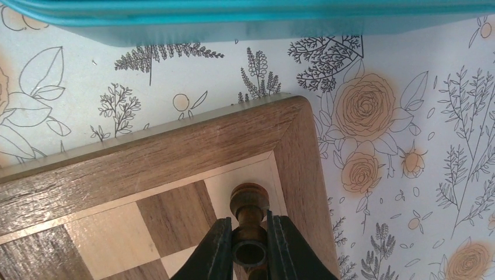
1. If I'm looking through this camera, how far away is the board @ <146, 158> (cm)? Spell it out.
Ten centimetres.
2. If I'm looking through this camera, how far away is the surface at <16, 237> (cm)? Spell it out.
Ten centimetres.
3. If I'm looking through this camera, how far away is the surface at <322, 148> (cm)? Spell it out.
Fifteen centimetres.
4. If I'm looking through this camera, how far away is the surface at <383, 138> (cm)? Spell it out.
Fifteen centimetres.
